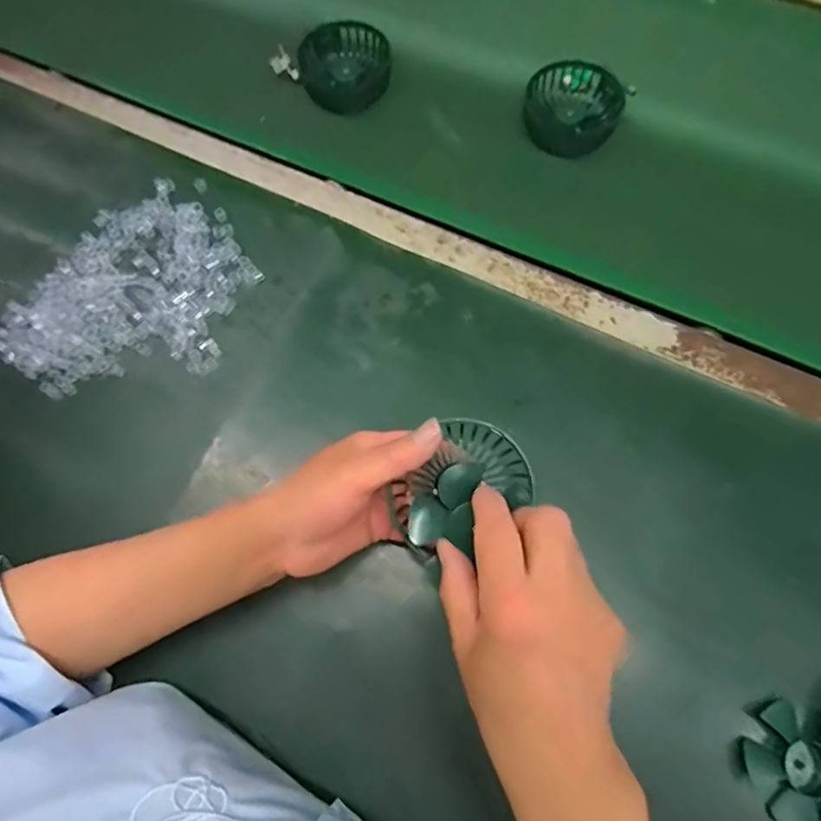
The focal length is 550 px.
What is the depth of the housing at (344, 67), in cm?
54.3
